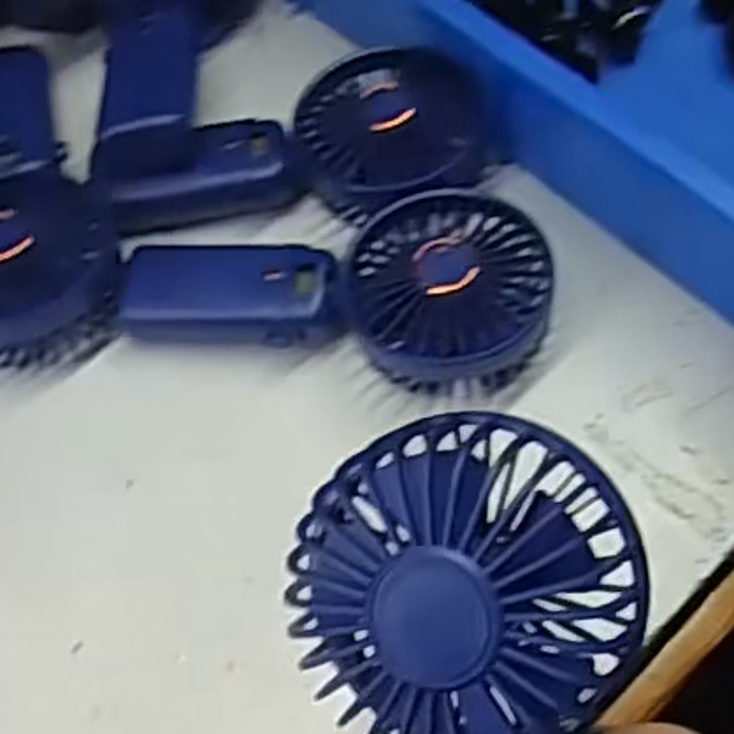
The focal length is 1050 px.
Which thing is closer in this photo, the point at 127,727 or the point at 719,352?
the point at 127,727

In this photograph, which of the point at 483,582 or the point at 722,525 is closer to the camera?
the point at 483,582

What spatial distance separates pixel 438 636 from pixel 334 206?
28.5 centimetres

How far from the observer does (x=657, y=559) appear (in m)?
0.401

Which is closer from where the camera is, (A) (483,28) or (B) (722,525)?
(B) (722,525)

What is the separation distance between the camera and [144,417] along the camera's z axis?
45.3 centimetres

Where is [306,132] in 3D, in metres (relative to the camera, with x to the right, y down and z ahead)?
(-0.028, -0.107, 0.489)

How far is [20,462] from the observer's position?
0.446 metres

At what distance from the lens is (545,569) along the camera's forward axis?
23.2 cm

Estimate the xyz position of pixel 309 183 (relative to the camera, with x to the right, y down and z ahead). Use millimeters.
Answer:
(-26, -84, 488)

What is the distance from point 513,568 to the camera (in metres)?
0.231

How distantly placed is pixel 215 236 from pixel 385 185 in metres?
0.086

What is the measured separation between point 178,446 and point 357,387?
0.080 metres

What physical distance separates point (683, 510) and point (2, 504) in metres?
0.278

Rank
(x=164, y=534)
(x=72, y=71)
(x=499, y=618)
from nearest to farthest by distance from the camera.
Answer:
(x=499, y=618) → (x=164, y=534) → (x=72, y=71)

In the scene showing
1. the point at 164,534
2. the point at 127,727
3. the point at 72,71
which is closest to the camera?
the point at 127,727

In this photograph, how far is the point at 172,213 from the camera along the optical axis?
0.491m

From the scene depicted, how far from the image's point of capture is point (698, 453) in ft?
1.391

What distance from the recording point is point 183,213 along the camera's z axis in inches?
19.37

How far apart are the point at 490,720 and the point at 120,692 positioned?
0.660ft

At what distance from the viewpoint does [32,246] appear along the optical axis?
44.9cm

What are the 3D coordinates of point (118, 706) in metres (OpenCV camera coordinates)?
(-0.092, 0.126, 0.387)

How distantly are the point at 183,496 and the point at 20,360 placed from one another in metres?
0.099
